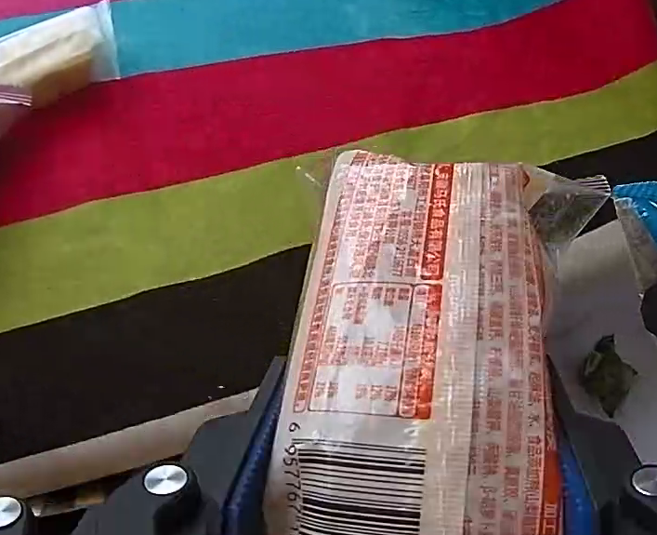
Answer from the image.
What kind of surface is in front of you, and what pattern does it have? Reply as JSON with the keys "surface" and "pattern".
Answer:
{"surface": "cloth-covered surface", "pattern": "wide coloured stripes"}
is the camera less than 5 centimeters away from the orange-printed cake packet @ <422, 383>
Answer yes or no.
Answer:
no
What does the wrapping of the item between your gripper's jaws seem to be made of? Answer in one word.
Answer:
Plastic
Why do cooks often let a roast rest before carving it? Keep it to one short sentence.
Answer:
Resting helps the meat keep its juices when it is cut.
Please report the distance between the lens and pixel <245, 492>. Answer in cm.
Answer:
Roughly 8.4 centimeters.
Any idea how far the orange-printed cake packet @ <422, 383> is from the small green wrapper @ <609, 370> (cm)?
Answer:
Just about 32.6 centimeters.
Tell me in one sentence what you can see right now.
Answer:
A packet with orange-red printing and a barcode is between my gripper's jaws, above a colourful striped cloth with another packet at the top left and a small dark green item at the right.
